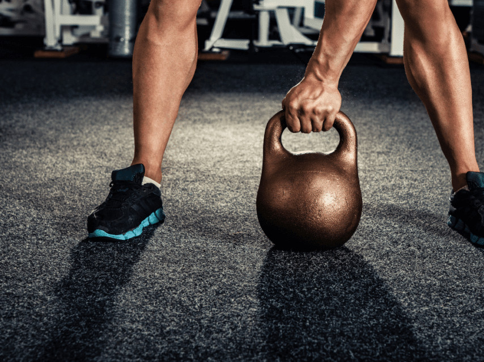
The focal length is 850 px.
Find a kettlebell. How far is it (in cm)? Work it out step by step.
Pixel: (309, 190)
Endpoints: (307, 249), (339, 111)
Apparent span = sqrt((339 - 307)^2 + (249 - 111)^2) = 142 px
True span ≈ 26.9 cm
Depth = focal length * true span / apparent span = 850 * 26.9 / 142 = 161.0 cm
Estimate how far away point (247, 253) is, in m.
1.651
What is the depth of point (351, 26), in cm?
166.6
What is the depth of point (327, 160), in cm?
162.7
